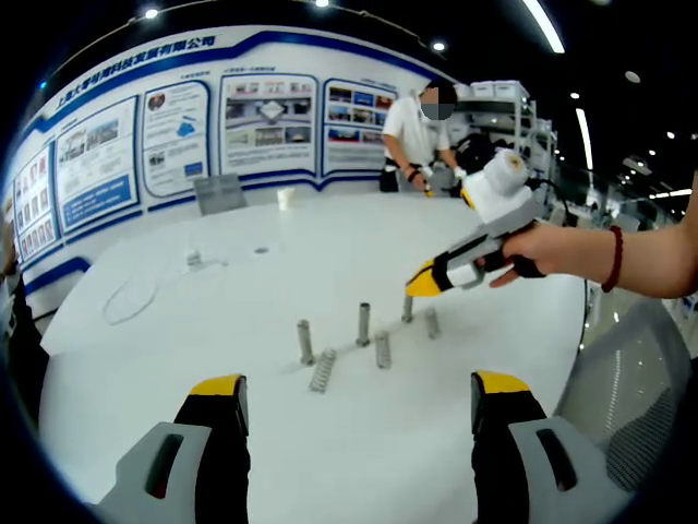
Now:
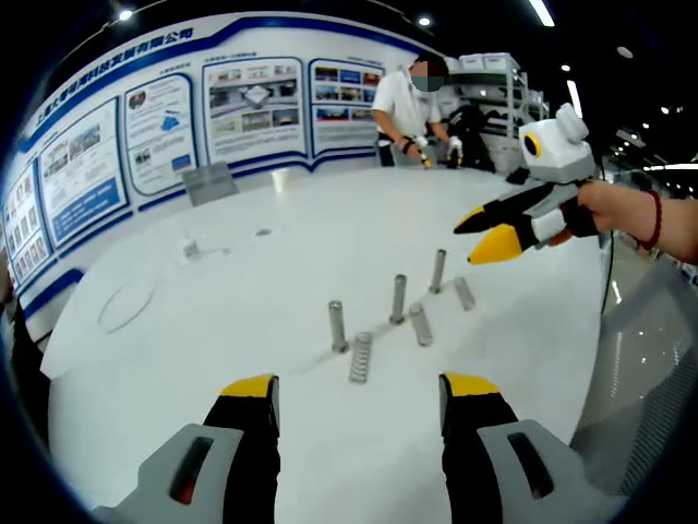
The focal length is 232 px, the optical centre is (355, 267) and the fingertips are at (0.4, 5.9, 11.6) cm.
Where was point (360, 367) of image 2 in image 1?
[320, 379]
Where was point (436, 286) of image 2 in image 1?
[409, 315]
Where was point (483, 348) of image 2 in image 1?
[439, 375]
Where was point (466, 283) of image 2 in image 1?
[436, 314]
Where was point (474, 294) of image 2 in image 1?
[442, 324]
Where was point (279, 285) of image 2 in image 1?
[266, 301]
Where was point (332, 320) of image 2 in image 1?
[300, 337]
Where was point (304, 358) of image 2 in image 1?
[278, 365]
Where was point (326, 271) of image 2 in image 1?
[309, 292]
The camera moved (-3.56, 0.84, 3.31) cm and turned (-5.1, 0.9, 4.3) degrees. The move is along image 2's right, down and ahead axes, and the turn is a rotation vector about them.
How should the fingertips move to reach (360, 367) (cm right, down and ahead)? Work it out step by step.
Match in image 1: (320, 379)
Lens distortion: small
Without the rotation = (320, 379) rotated by (5.1, -0.9, -4.3) degrees = (325, 357)
Disparity in x = 325 − 360 = -35 px
Pixels from centre = 325 − 355 = -30 px
Depth = (focal length × move right − pixels from centre × move ahead) ÷ disparity = (232 × (-3.56) − (-30) × 3.31) ÷ (-35) = (-825.92 − (-99.3)) ÷ (-35) = -726.62 ÷ (-35) = 20.8 cm
Right of the camera ≈ 0.5 cm
Down from the camera ≈ 9.5 cm
From the fingertips = (right, down, depth) − fingertips = (0.5, 9.5, 20.8) − (0.4, 5.9, 11.6) = (0.1, 3.6, 9.2) cm
Between the fingers? no
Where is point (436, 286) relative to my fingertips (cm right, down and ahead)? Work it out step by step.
Match in image 1: (409, 315)
Lens distortion: too large to triangulate
Depth ≈ 28.5 cm
Right of the camera ≈ 10.5 cm
Down from the camera ≈ 2.4 cm
From the fingertips = (right, down, depth) − fingertips = (10.5, 2.4, 28.5) − (0.4, 5.9, 11.6) = (10.1, -3.5, 16.9) cm
Between the fingers? no
